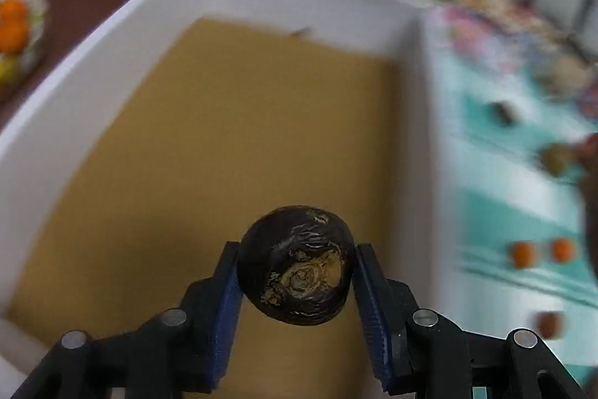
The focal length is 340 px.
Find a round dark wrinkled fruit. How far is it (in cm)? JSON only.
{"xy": [296, 254], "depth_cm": 10.4}
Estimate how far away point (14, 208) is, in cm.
18.5
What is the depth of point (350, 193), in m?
0.311
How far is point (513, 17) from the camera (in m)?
0.898
